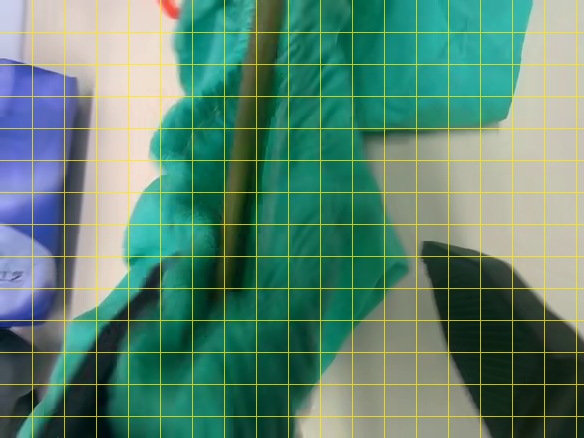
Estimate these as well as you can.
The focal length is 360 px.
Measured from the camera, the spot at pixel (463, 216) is 15.1 centimeters away.
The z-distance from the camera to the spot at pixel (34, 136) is 30.8 centimeters.
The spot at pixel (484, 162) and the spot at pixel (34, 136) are 34.6 centimeters apart.
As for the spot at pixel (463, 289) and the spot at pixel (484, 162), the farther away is the spot at pixel (484, 162).
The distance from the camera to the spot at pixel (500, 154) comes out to 14.7 centimeters.
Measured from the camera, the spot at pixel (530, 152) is 14.1 centimeters away.
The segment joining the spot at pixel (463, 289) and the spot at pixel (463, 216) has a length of 8.2 centimeters.
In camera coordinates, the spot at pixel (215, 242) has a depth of 8.4 centimeters.
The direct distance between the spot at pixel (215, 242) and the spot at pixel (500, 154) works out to 12.6 centimeters.
